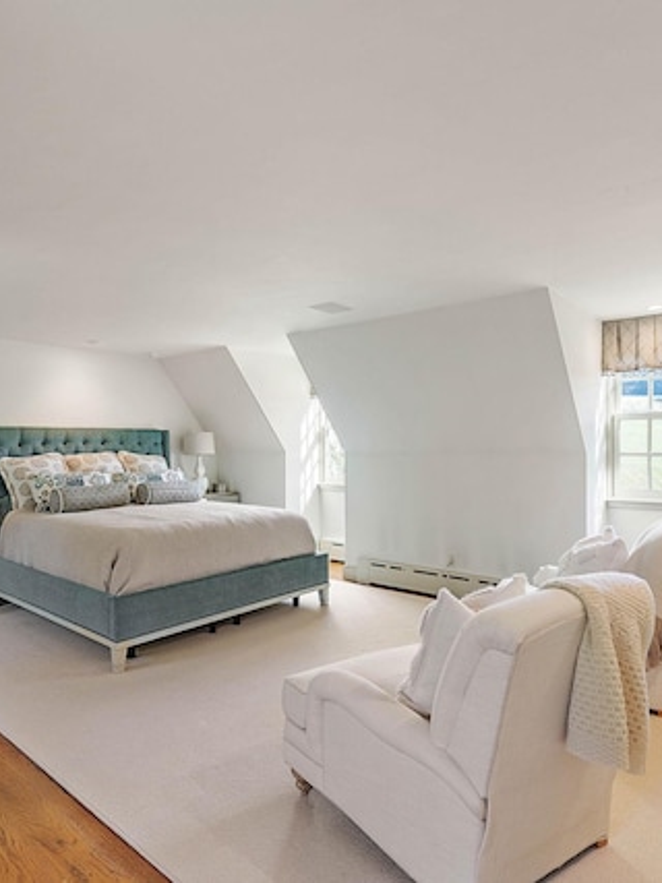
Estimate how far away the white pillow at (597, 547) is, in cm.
281.4
